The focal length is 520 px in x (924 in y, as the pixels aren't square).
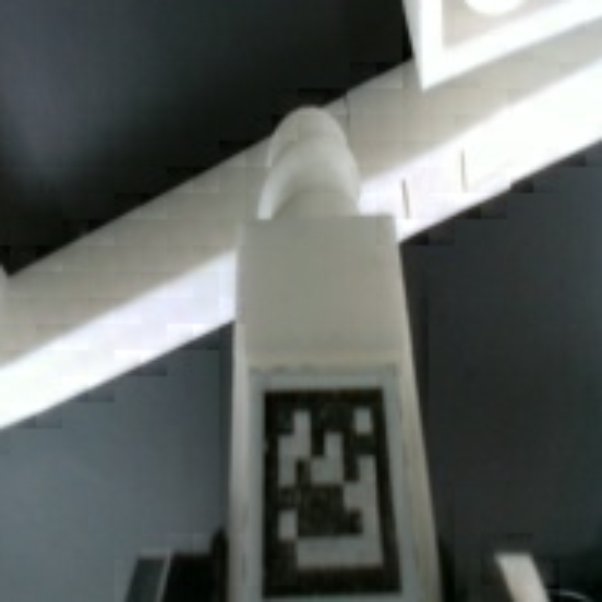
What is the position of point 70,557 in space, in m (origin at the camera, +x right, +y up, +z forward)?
(-0.145, -0.091, 0.324)

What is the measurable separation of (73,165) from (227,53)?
6.6 centimetres

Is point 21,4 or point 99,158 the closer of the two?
point 21,4

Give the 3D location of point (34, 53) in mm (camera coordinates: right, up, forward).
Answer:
(-92, 48, 180)

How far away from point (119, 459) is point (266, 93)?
0.16 meters

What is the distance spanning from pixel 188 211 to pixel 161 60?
1.30 inches

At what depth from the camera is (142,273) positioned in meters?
0.20

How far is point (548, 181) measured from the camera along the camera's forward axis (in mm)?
220

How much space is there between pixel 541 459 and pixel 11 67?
0.985 feet

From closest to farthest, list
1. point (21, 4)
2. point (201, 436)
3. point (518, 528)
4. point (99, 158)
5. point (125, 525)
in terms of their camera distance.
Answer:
point (21, 4), point (99, 158), point (201, 436), point (125, 525), point (518, 528)

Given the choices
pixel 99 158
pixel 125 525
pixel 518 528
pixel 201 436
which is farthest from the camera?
pixel 518 528

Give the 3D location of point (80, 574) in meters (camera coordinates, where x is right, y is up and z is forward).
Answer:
(-0.143, -0.099, 0.334)

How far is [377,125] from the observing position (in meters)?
0.18

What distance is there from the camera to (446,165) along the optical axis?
0.584 ft

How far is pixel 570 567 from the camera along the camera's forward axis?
386mm

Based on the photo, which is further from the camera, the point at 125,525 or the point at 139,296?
the point at 125,525

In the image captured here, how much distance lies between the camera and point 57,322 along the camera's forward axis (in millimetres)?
202

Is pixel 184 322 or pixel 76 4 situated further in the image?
pixel 184 322

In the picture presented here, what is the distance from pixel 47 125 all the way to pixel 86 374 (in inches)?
2.16

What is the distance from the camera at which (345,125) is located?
7.48 inches

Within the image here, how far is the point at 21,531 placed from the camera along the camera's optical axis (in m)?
0.31

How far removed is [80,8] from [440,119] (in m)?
0.12

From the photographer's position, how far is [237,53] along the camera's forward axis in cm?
18.4
